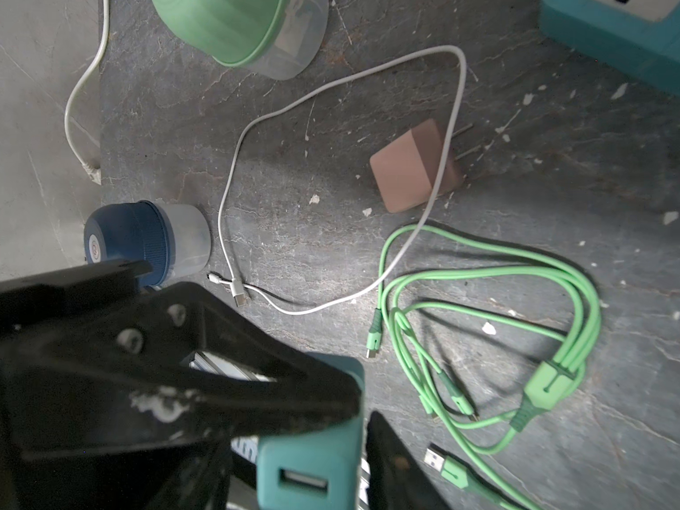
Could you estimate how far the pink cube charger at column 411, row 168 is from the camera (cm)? 19.6 centimetres.
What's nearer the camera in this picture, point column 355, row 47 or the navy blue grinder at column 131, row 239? Point column 355, row 47.
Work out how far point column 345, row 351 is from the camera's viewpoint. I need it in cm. 27.3 centimetres.
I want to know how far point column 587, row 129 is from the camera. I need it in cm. 17.6 centimetres.
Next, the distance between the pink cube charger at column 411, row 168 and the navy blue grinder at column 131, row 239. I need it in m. 0.272 metres.
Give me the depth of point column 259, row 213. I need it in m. 0.306 metres.
